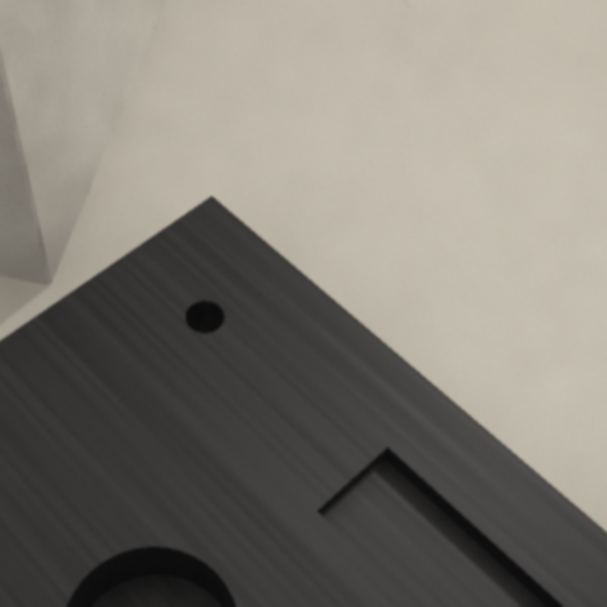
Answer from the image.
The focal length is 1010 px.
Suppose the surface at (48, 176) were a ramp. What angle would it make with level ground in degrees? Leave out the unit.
90
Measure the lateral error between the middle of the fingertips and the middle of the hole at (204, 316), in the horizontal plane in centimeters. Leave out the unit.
5.1
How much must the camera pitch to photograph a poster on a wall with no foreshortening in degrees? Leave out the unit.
55
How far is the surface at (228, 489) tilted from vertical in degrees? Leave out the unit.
90
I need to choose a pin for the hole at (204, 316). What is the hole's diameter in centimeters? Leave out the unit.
0.6
